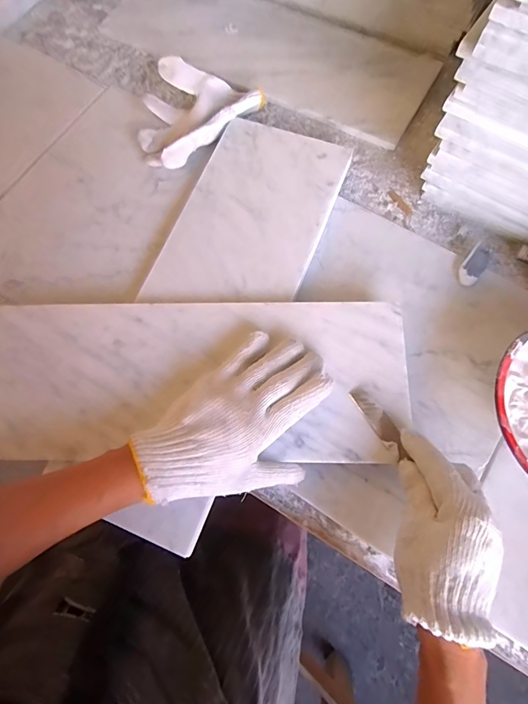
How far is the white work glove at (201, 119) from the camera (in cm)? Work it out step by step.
Opposite edges: (158, 61), (264, 105)
True size ≈ 13.9 cm
Apparent size = √((264 - 158)² + (105 - 61)²) = 115 px
Focal length ≈ 390 px
Depth = focal length × true size / apparent size = 390 × 13.9 / 115 = 47.1 cm
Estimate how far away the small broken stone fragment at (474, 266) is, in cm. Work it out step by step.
Opposite edges: (487, 246), (460, 284)
True size ≈ 4.9 cm
Apparent size = √((487 - 460)² + (284 - 246)²) = 47 px
Depth = focal length × true size / apparent size = 390 × 4.9 / 47 = 40.7 cm
